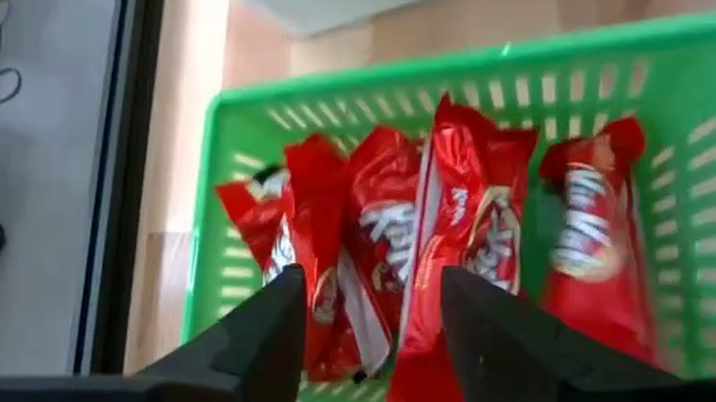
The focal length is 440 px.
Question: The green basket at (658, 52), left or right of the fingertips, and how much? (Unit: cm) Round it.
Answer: right: 6 cm

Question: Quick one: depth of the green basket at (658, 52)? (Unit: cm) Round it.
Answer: roughly 10 cm

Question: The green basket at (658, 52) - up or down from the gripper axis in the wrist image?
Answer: up

